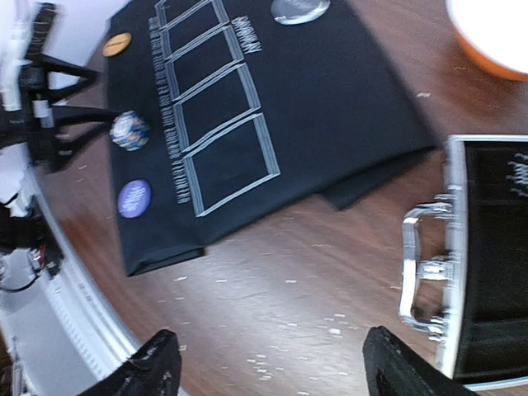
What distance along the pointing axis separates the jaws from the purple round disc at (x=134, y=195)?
Roughly 0.228m ahead of the tips.
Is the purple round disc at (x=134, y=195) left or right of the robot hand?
Should be left.
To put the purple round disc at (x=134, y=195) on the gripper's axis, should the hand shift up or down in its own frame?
Move down.
